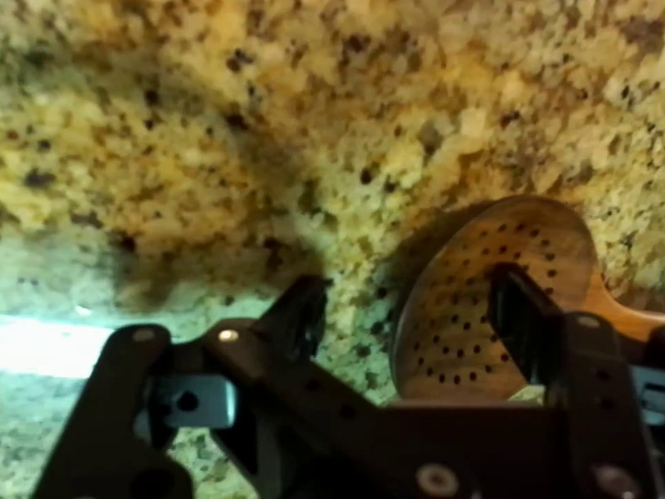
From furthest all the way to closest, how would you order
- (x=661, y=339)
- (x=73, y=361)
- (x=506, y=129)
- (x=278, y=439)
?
1. (x=506, y=129)
2. (x=73, y=361)
3. (x=661, y=339)
4. (x=278, y=439)

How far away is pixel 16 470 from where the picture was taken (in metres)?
0.143

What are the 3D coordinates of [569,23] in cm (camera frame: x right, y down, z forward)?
(6.9, -6.6, 15.2)

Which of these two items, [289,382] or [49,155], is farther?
[49,155]

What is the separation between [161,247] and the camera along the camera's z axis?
0.133 m

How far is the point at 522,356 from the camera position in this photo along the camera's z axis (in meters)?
0.144

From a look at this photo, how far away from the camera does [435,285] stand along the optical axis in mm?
168

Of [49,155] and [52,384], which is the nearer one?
[49,155]

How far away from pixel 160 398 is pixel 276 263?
55 mm

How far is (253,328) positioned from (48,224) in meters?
0.056

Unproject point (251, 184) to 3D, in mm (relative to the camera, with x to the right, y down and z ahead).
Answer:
(-22, -17, 135)

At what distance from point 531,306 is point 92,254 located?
0.375ft

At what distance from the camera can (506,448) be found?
0.084 metres

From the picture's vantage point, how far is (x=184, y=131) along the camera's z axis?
123mm

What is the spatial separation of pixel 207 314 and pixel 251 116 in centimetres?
5.8

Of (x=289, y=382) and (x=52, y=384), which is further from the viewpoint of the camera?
(x=52, y=384)

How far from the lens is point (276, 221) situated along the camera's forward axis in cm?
14.3

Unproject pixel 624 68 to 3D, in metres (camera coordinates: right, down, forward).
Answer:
(0.093, -0.058, 0.167)

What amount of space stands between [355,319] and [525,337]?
0.173ft

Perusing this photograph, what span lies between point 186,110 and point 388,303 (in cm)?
8.9

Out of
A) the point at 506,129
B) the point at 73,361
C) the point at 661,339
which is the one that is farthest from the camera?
the point at 506,129

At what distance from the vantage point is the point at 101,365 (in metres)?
0.099

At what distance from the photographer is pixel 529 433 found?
0.286 feet
